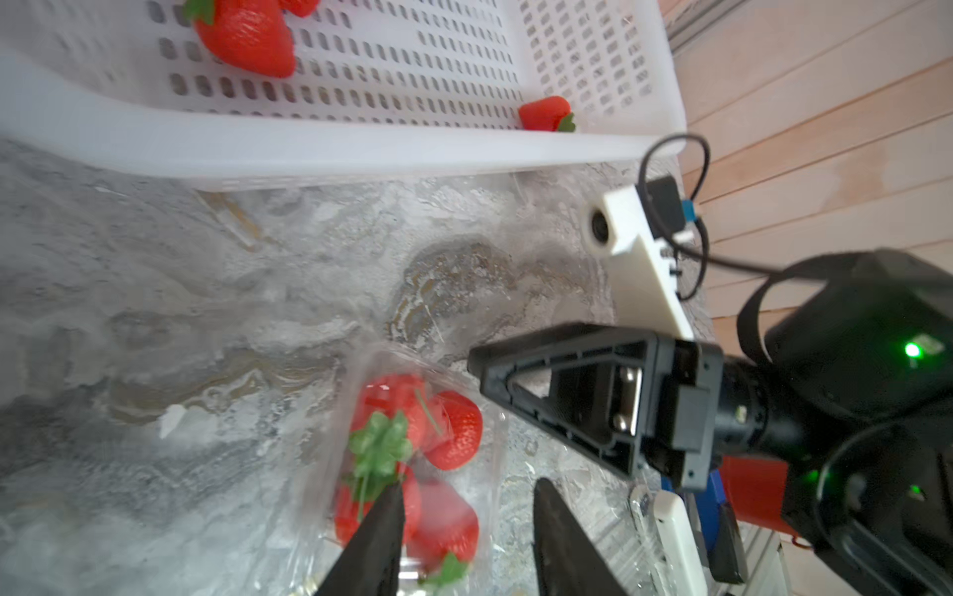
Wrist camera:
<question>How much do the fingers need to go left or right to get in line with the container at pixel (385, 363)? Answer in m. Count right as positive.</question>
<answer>-0.049</answer>
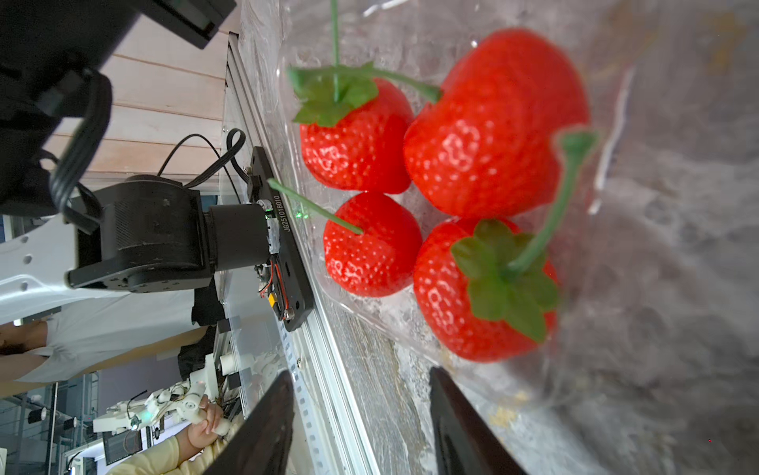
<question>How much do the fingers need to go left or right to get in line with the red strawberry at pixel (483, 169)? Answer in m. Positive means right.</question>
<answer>0.025</answer>
